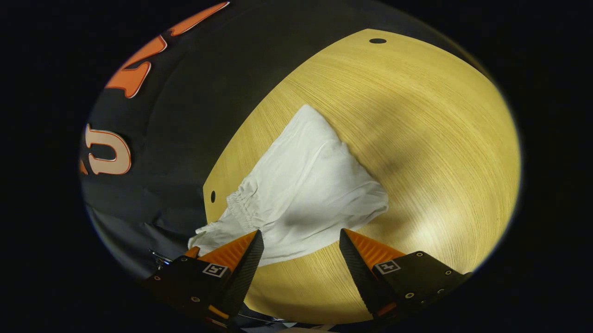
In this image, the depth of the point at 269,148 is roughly 31.3 cm.
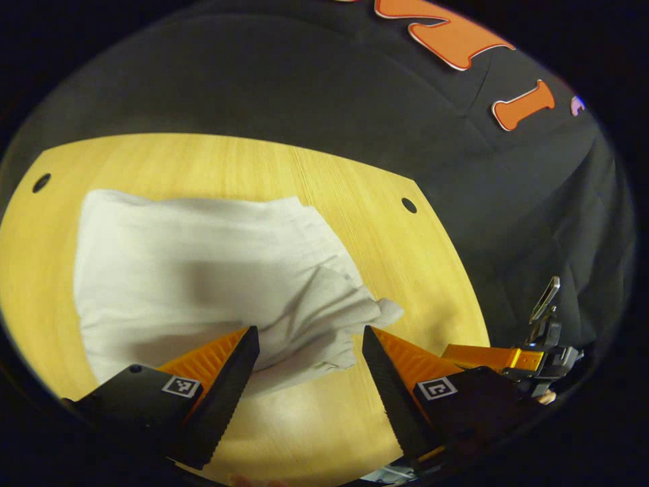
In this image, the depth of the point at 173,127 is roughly 26.9 cm.
